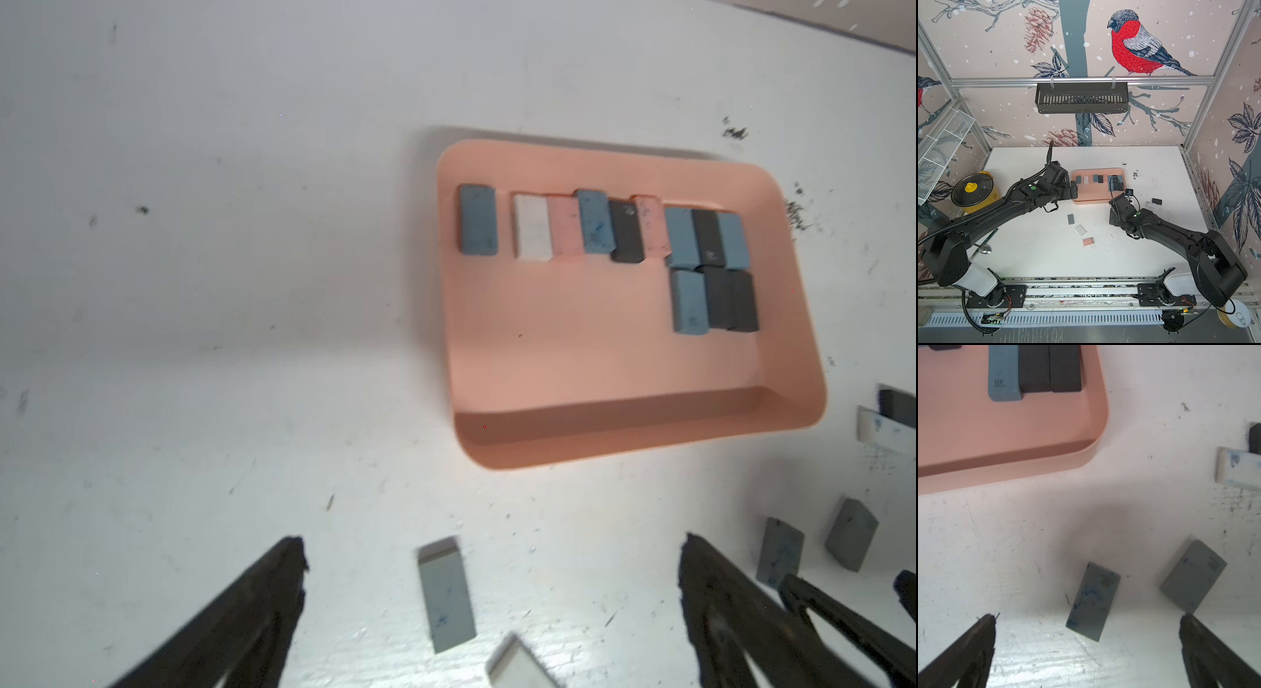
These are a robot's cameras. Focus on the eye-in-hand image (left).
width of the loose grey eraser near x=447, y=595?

about 2.5cm

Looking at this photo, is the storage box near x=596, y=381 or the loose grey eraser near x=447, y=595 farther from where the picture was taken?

the storage box

